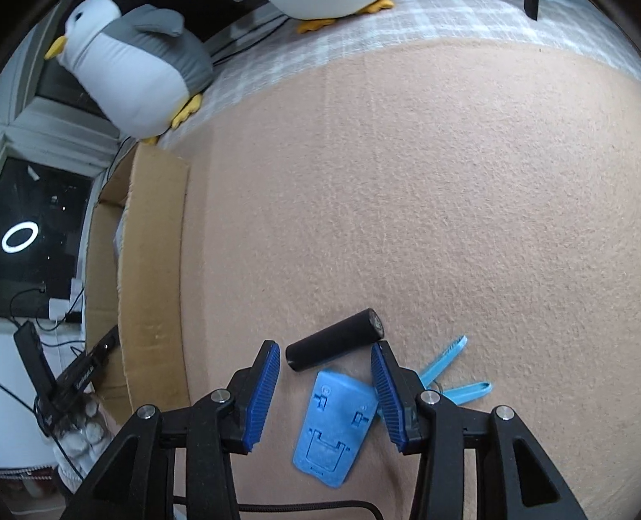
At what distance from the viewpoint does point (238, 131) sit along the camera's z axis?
207mm

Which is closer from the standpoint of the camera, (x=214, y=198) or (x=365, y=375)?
(x=365, y=375)

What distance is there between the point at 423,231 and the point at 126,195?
0.344 metres

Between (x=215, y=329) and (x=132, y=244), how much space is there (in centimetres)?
9.6

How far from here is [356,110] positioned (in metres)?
0.153

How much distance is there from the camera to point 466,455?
0.299 ft

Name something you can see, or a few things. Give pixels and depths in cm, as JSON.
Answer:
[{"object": "blue plate", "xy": [334, 430], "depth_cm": 12.1}, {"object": "mat", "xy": [407, 179], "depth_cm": 13.1}, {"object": "light blue clip", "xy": [468, 393], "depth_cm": 9.3}, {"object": "black cylinder", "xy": [335, 344], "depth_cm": 12.1}]

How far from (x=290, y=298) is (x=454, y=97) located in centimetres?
16.6

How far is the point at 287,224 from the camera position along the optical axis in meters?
0.163

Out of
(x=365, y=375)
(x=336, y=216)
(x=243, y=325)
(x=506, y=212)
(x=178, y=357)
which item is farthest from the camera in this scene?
(x=178, y=357)

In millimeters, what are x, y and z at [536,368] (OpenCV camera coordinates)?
(106, 51, 85)

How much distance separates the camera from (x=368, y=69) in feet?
0.507

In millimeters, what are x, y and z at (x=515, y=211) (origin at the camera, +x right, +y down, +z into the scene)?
(98, -27, 102)

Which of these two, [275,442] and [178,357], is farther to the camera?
[178,357]

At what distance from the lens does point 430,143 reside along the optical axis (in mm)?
127

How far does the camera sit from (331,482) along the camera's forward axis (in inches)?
4.59

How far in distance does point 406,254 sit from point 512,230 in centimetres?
5.9

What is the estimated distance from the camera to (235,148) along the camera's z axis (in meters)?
0.204
